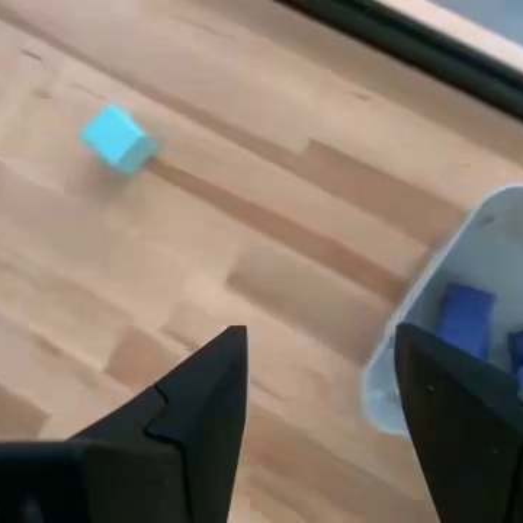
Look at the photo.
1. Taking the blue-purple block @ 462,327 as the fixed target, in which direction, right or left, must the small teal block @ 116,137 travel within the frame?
Right
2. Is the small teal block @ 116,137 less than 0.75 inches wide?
No
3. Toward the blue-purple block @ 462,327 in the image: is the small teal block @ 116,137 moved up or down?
Down
